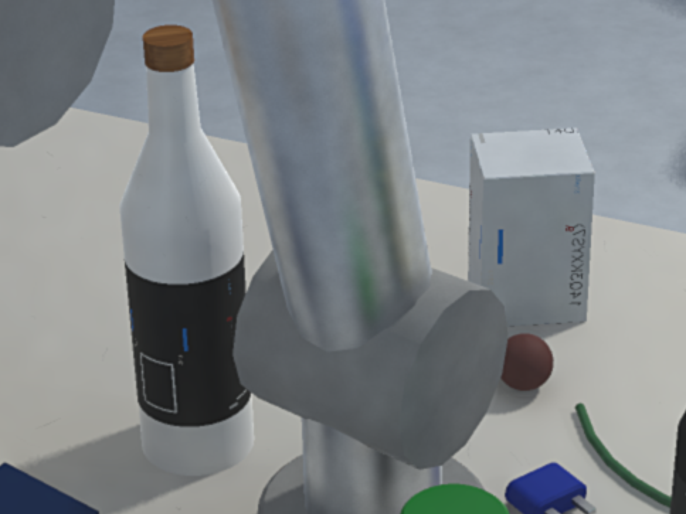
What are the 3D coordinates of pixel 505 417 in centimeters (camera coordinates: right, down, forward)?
(11.0, 10.9, 131.9)

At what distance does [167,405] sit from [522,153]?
32.2 cm

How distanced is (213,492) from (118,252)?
315 millimetres

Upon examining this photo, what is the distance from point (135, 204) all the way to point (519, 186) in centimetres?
30.3

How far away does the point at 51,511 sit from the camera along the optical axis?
1.104 m

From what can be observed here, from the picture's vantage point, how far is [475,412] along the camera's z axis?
1.128 meters

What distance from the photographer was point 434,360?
106.8 cm

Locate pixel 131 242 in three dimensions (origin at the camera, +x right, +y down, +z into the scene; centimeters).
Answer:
(-13.1, -0.9, 119.3)

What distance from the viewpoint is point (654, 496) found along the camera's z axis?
4.058ft

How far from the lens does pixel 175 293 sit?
1.195 metres

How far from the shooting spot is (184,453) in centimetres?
126.1

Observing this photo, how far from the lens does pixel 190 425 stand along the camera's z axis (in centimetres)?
124.8

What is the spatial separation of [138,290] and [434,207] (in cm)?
41.2

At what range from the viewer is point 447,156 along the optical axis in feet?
9.753

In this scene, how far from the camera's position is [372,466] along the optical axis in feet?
3.675

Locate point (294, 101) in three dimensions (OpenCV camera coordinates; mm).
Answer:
(-24, -77, 954)
